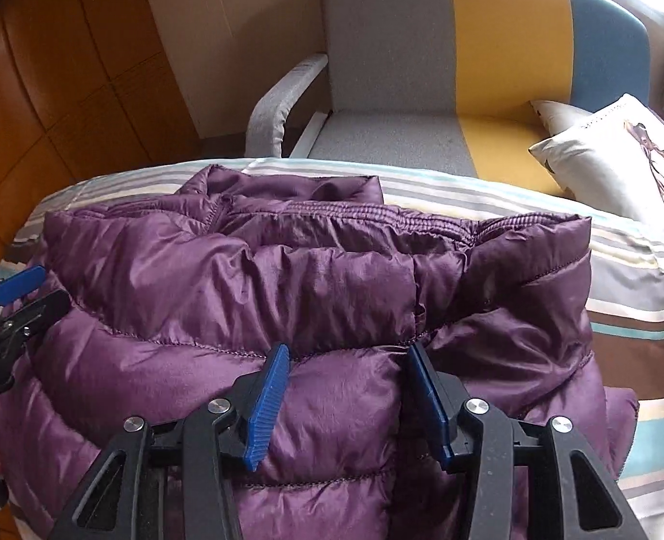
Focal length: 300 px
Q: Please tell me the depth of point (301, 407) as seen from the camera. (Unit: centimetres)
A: 9.4 centimetres
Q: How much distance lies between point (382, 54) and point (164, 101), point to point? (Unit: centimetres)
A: 117.8 centimetres
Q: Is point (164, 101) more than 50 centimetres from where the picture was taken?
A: Yes
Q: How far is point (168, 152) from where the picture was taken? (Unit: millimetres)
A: 1337 millimetres
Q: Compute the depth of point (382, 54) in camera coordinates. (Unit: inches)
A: 26.8 inches
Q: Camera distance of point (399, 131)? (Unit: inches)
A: 27.5 inches
